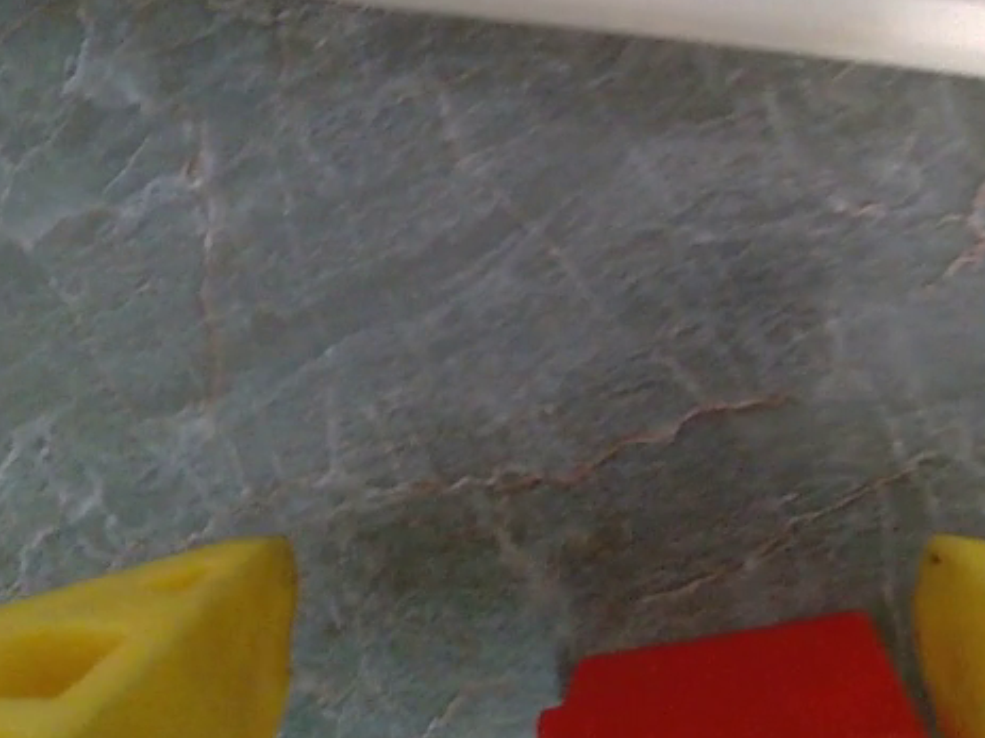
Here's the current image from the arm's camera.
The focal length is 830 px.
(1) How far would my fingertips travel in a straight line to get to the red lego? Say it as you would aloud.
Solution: Two centimetres
